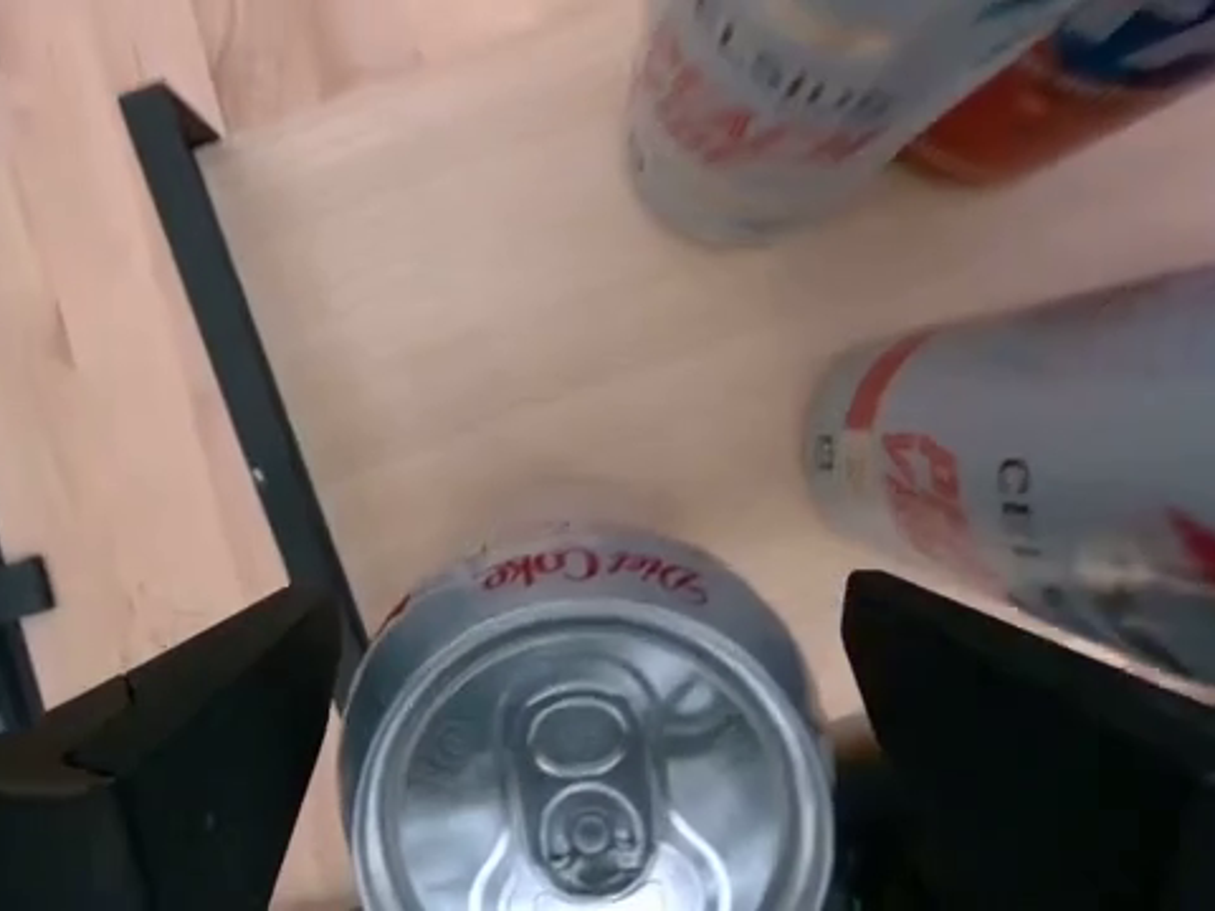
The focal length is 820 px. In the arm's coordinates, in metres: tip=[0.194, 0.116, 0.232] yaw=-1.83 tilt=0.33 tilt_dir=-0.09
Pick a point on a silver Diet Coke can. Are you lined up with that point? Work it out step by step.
Silver Diet Coke can: at (583, 757)
Where the gripper would land: (604, 600)
Error right in the picture ≈ -0.003 m
Error up in the picture ≈ -0.011 m
Picture right, in the arm's axes = (cos(yaw), sin(yaw)) = (cos(-1.83), sin(-1.83)) = (-0.256, -0.967)
Picture up, in the arm's axes = (-sin(yaw), cos(yaw)) = (0.967, -0.256)
Move = error right × picture right + error up × picture up = -0.003 × (-0.256, -0.967) + (-0.011) × (0.967, -0.256) = (-0.010, 0.006) m
Goal = tip + move = (0.194, 0.116) + (-0.010, 0.006) = (0.184, 0.122) m
Length of the move = √((-0.010)² + 0.006²) = 0.012 m
Lined up (within 0.02 m)? 0.012 < 0.02, so yes
